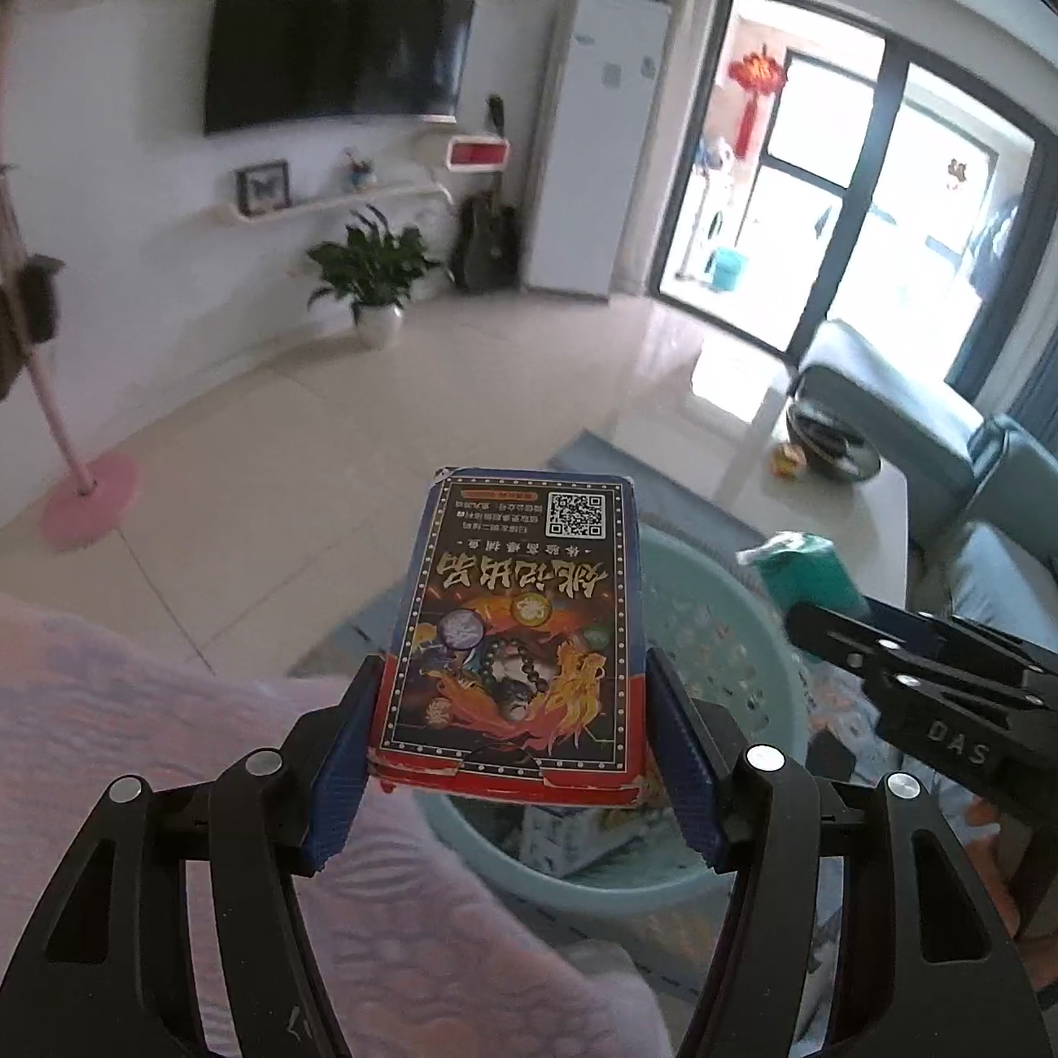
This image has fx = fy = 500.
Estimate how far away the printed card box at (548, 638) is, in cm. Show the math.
True size ≈ 5.5 cm
Endpoints: (398, 631), (643, 644)
Apparent size = √((643 − 398)² + (644 − 631)²) = 245 px
Distance = focal length × true size ÷ apparent size = 500 × 5.5 ÷ 245 = 11.2 cm
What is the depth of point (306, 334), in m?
1.709
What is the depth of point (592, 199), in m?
2.000
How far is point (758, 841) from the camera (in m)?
0.057
